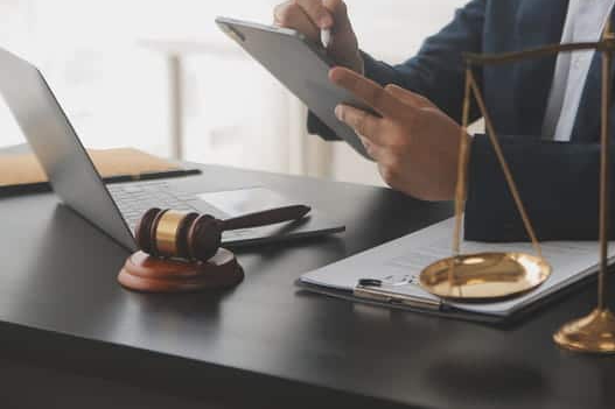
<question>How far back from the lens is the tablet at pixel (298, 70)?
[1] 1.28 m
[2] 1.83 m</question>
<answer>[2]</answer>
<question>How far back from the lens is the document with printed text at pixel (437, 246)?
[1] 1.65 m
[2] 0.88 m
[3] 3.07 m
[4] 5.71 m</question>
<answer>[1]</answer>
<question>How far back from the lens is pixel (420, 311)?
[1] 1.48 m
[2] 2.84 m
[3] 5.46 m</question>
<answer>[1]</answer>
<question>How far back from the lens is pixel (385, 290)?
[1] 0.73 m
[2] 0.17 m
[3] 1.50 m
[4] 0.35 m</question>
<answer>[3]</answer>
<question>How far back from the lens is pixel (48, 258)?
[1] 2.91 m
[2] 5.10 m
[3] 1.66 m
[4] 8.94 m</question>
<answer>[3]</answer>
<question>How far back from the lens is pixel (516, 11)?
[1] 0.50 m
[2] 1.03 m
[3] 2.13 m</question>
<answer>[3]</answer>
<question>Could you tell me how far apart the document with printed text at pixel (437, 246) and the tablet at pixel (298, 70) really are?
[1] 0.89 m
[2] 0.51 m
[3] 0.29 m</question>
<answer>[3]</answer>
